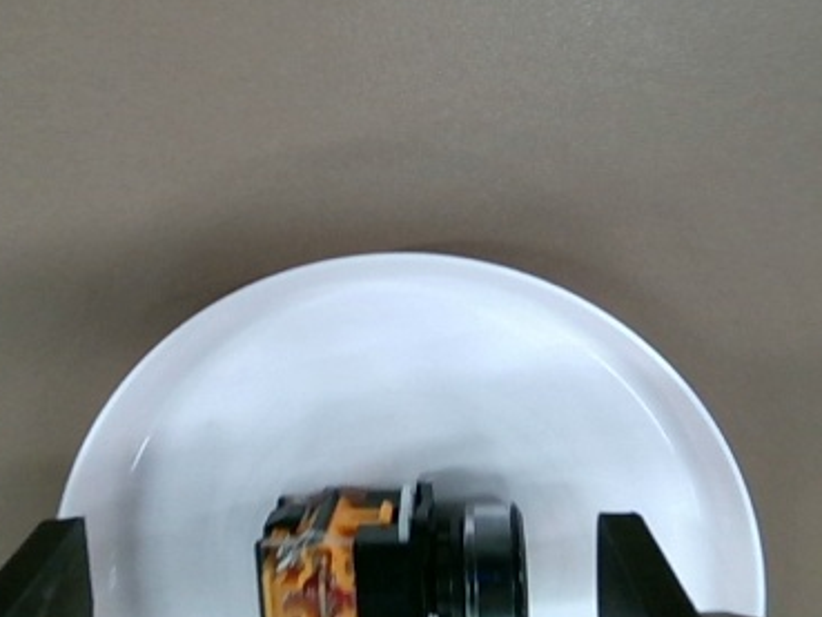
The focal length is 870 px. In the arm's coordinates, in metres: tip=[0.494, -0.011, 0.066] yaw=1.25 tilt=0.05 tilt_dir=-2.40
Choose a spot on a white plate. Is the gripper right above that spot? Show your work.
White plate: pixel (373, 368)
Going straight down, the gripper lands at: (368, 415)
Error right in the picture ≈ 0.002 m
Error up in the picture ≈ 0.013 m
Picture right, in the arm's axes = (cos(yaw), sin(yaw)) = (cos(1.25), sin(1.25)) = (0.315, 0.949)
Picture up, in the arm's axes = (-sin(yaw), cos(yaw)) = (-0.949, 0.315)
Move = error right × picture right + error up × picture up = 0.002 × (0.315, 0.949) + 0.013 × (-0.949, 0.315) = (-0.012, 0.006) m
Goal = tip + move = (0.494, -0.011) + (-0.012, 0.006) = (0.482, -0.005) m
Distance to move = √((-0.012)² + 0.006²) = 0.013 m
Lined up (within 0.02 m)? 0.013 < 0.02, so yes
